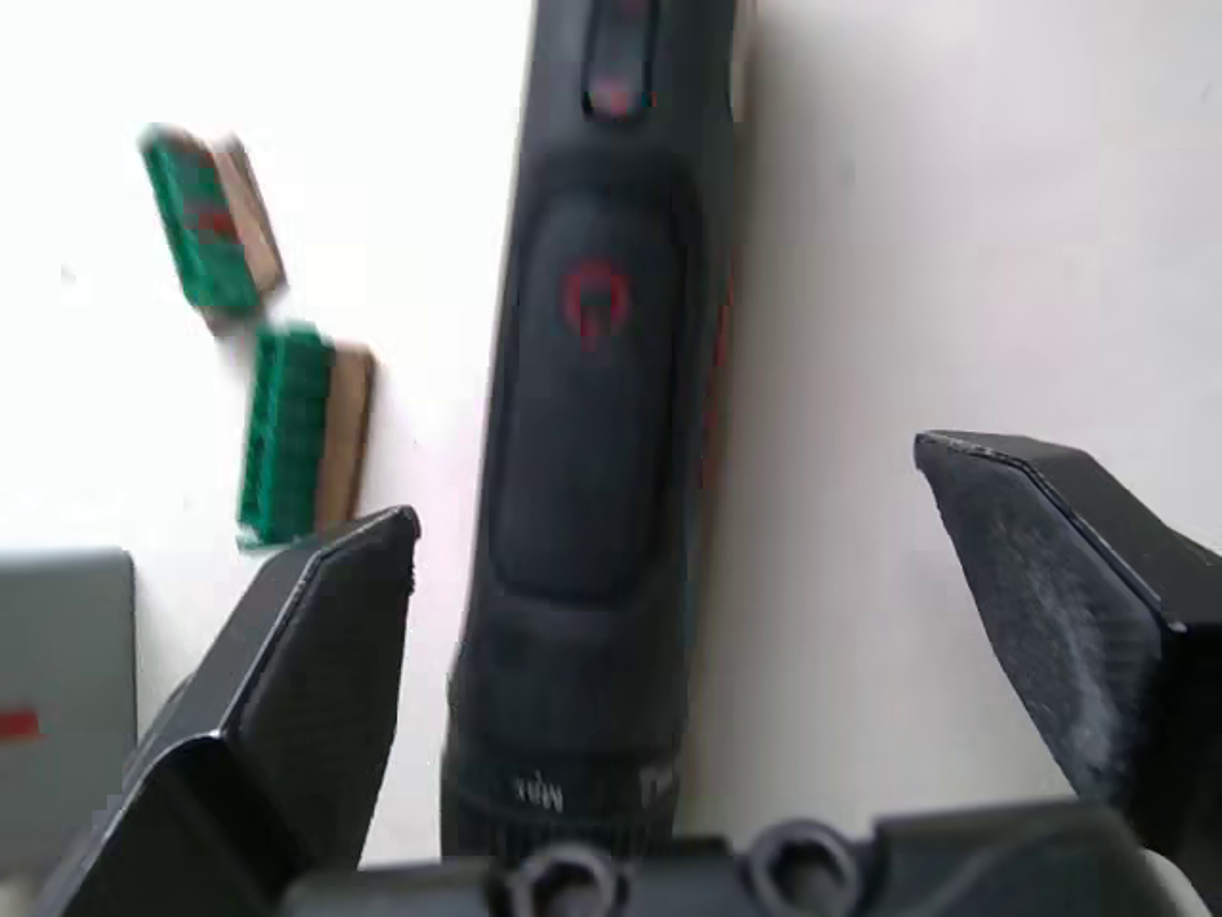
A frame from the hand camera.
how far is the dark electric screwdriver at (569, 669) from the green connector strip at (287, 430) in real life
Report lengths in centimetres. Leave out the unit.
8.4

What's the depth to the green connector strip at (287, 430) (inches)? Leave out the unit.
5.8

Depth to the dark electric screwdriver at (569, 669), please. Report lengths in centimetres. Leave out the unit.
9.6

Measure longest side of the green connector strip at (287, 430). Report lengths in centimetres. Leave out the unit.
4.3

